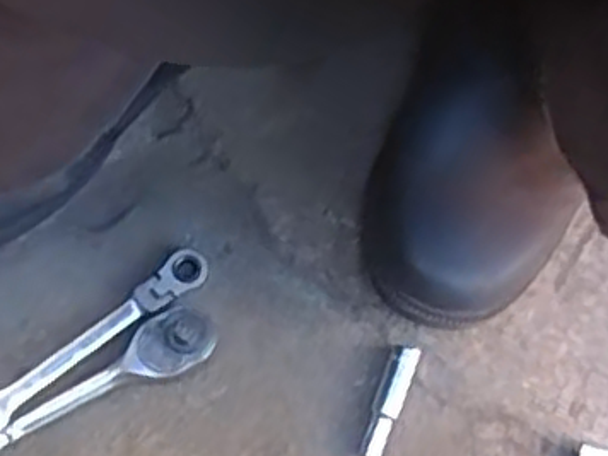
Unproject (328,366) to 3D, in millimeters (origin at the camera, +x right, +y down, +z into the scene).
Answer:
(14, 78, 586)

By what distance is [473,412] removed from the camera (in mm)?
581

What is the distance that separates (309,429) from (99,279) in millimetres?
146

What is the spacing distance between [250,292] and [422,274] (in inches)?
4.11

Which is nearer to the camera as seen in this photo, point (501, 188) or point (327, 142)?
point (501, 188)

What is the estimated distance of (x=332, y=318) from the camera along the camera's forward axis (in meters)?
0.592

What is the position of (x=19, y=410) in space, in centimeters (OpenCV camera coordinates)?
(-15.1, 9.7, 54.6)

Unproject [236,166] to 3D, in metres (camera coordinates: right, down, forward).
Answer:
(-0.040, -0.037, 0.613)

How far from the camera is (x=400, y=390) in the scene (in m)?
0.568

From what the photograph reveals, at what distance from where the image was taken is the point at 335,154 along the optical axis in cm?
61.0

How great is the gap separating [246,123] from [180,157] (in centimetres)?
4.5

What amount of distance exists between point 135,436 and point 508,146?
256 millimetres

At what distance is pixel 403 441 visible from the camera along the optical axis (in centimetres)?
57.5

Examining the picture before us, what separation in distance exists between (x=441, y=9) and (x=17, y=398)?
0.308 metres

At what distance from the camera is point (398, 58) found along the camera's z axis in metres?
0.605

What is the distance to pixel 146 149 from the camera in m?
0.611

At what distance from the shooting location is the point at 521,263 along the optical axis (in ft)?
1.818

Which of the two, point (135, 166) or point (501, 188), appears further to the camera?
point (135, 166)

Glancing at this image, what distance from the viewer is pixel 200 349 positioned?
0.562 metres

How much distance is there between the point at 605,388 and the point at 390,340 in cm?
12.4
